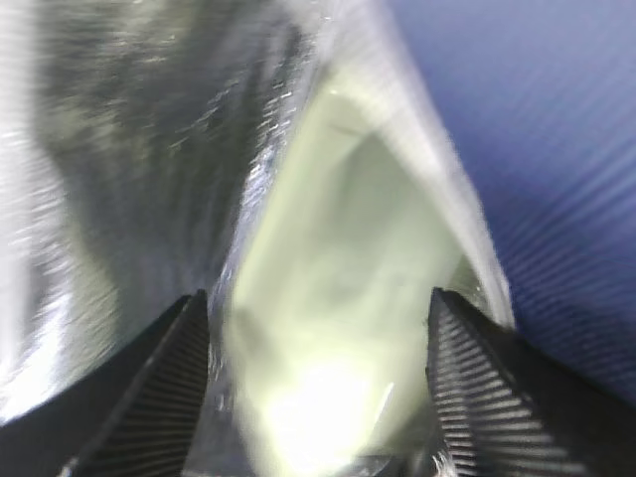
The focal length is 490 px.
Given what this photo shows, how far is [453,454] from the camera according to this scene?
10.2 centimetres

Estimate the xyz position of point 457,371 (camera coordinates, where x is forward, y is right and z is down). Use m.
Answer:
(0.098, 0.027, 0.030)

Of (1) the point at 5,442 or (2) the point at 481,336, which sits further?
(2) the point at 481,336

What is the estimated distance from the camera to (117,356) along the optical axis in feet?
0.287

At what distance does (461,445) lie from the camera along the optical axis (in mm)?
97

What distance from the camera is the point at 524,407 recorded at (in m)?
0.071

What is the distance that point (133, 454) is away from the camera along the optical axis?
0.243 feet

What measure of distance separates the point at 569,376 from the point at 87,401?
0.076 metres

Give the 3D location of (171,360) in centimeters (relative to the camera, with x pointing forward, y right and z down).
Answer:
(9.2, -2.8, 2.6)

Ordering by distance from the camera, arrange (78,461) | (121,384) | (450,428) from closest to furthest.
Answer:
1. (78,461)
2. (121,384)
3. (450,428)

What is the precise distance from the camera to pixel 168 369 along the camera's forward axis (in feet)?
0.296

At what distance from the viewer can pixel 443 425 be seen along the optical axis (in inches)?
4.22

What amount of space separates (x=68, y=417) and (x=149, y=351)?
2.0 centimetres

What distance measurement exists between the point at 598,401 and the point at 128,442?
0.228ft

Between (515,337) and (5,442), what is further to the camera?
(515,337)

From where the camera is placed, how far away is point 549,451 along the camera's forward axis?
0.062 m
